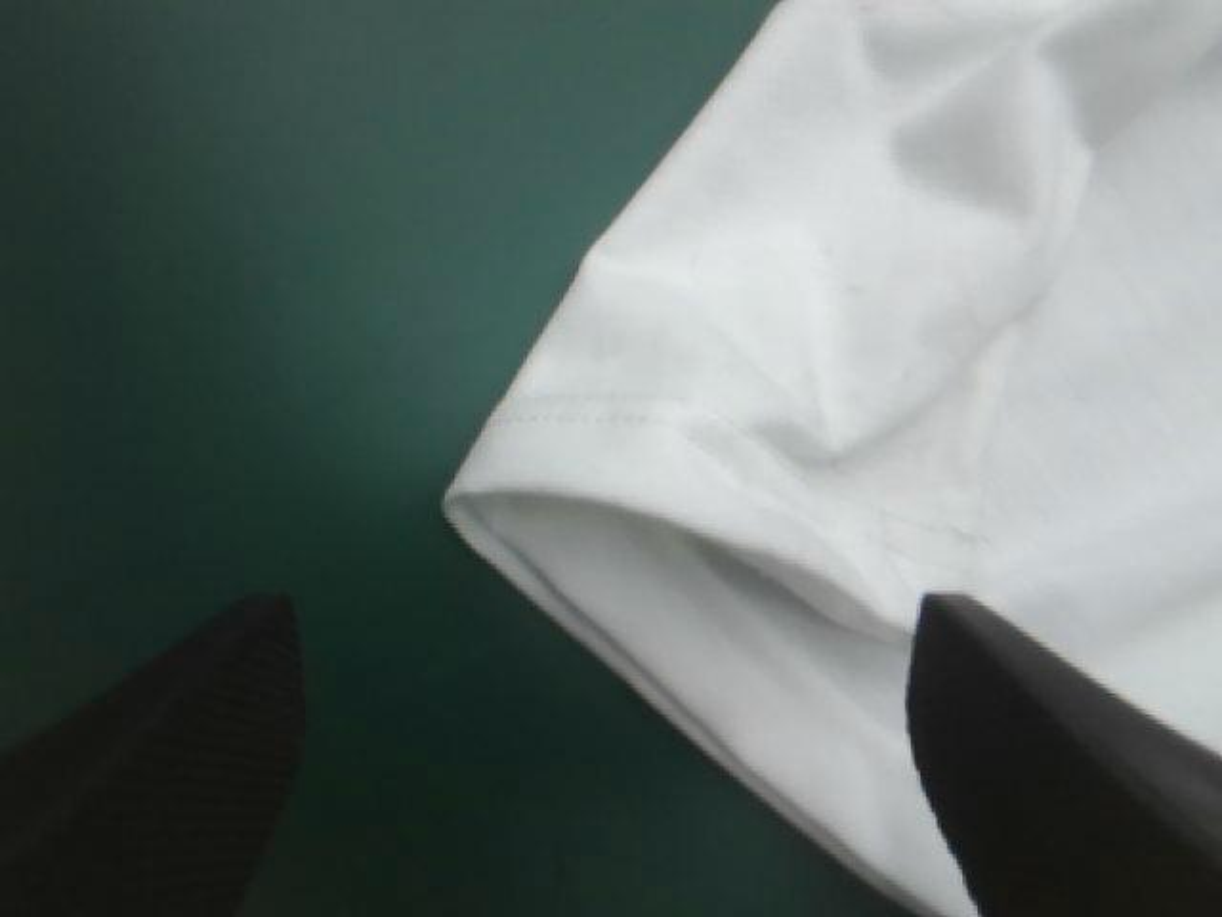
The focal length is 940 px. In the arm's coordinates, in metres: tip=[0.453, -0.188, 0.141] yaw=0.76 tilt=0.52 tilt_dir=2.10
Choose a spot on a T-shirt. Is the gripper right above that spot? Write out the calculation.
T-shirt: pixel (884, 352)
Going straight down, the gripper lands at: (579, 629)
Offset right in the image ≈ 0.059 m
Offset up in the image ≈ 0.049 m
Image right, in the arm's axes = (cos(yaw), sin(yaw)) = (cos(0.76), sin(0.76)) = (0.725, 0.689)
Image up, in the arm's axes = (-sin(yaw), cos(yaw)) = (-0.689, 0.725)
Move = offset right * image right + offset up * image up = 0.059 * (0.725, 0.689) + 0.049 * (-0.689, 0.725) = (0.009, 0.076) m
Target = tip + move = (0.453, -0.188) + (0.009, 0.076) = (0.462, -0.112) m
Distance to move = sqrt(0.009^2 + 0.076^2) = 0.077 m
Lined up (within 0.02 m)? 0.077 >= 0.02, so no
